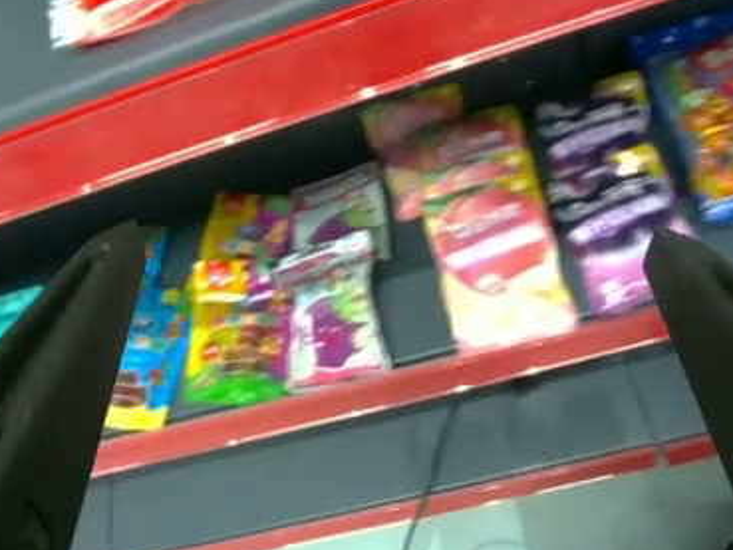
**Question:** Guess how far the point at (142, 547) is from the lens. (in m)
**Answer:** about 1.009 m

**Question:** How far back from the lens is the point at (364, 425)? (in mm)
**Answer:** about 1002 mm

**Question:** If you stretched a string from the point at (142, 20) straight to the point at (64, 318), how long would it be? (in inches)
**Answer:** about 9.7 in

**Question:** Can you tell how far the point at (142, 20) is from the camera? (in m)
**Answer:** about 0.302 m

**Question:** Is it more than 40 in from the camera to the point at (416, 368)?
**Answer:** nope

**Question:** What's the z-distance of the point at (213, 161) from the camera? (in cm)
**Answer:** about 75.2 cm

